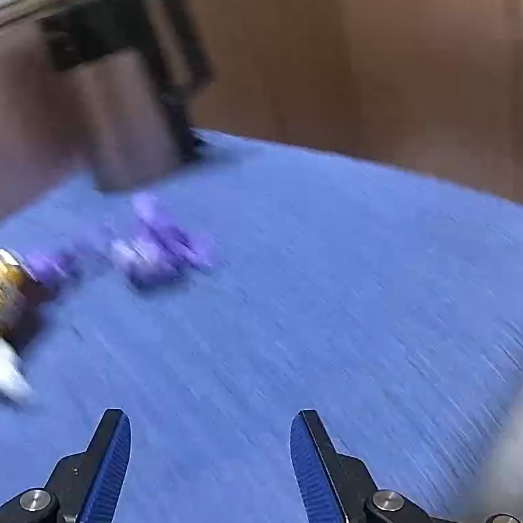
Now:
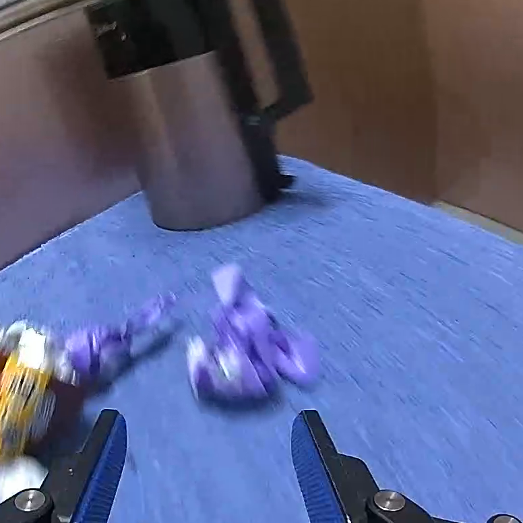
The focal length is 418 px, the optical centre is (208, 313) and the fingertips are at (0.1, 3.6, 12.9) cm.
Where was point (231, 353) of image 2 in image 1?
[150, 248]
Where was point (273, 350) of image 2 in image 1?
[180, 246]
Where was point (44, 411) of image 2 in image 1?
[17, 307]
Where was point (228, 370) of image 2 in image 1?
[149, 259]
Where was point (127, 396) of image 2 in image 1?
[82, 307]
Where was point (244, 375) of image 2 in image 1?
[160, 262]
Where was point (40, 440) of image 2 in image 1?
[12, 328]
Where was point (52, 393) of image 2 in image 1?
[22, 294]
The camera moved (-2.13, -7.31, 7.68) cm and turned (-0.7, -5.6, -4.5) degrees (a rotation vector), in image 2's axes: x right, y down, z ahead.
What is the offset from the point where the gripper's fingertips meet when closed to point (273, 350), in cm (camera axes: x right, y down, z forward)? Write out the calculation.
In image 1: (180, 246)
Lens distortion: small
With the camera's turn undone = (180, 246) rotated by (0.7, 5.6, 4.5) degrees = (226, 240)
Parallax in y = 240 - 350 = -110 px
Pixels from centre = 240 - 313 = -73 px
Depth = (focal length * move down - pixels from centre * move ahead) / parallax = (418 * (-7.31) - (-73) * 7.68) / (-110) = (-3055.58 - (-560.64)) / (-110) = -2494.94 / (-110) = 22.7 cm
Right of the camera = (x - centre x) * depth / focal length = (273 - 208) * 22.7 / 418 = 3.5 cm
Down from the camera = (y - centre y) * depth / focal length = (350 - 313) * 22.7 / 418 = 2.0 cm
From the fingertips = (right, down, depth) - fingertips = (3.5, 2.0, 22.7) - (0.1, 3.6, 12.9) = (3.4, -1.6, 9.8) cm
Would the fingertips close on that exact spot? no
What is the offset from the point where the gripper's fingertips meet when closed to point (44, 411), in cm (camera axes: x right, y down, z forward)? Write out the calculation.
In image 1: (17, 307)
Lens distortion: too large to triangulate
Estimated depth ~ 20.8 cm
Right of the camera ~ -8.8 cm
Down from the camera ~ 5.3 cm
From the fingertips = (right, down, depth) - fingertips = (-8.8, 5.3, 20.8) - (0.1, 3.6, 12.9) = (-8.9, 1.7, 7.9) cm
Would the fingertips close on that exact spot? no
